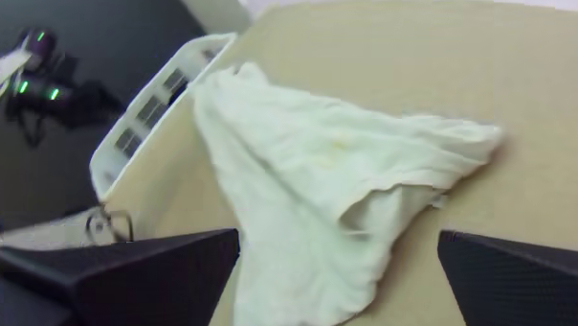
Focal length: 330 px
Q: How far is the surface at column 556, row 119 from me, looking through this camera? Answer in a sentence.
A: It's 27 cm away.
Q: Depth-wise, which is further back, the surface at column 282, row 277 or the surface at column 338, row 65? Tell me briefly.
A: The surface at column 338, row 65.
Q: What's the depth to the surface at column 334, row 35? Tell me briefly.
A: About 58 cm.
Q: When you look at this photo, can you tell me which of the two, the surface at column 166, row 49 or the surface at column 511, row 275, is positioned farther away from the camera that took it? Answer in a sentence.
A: It would be the surface at column 166, row 49.
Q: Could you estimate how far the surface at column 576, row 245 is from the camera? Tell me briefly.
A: About 20 cm from the camera.
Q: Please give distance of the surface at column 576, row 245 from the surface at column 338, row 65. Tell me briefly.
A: About 43 cm apart.
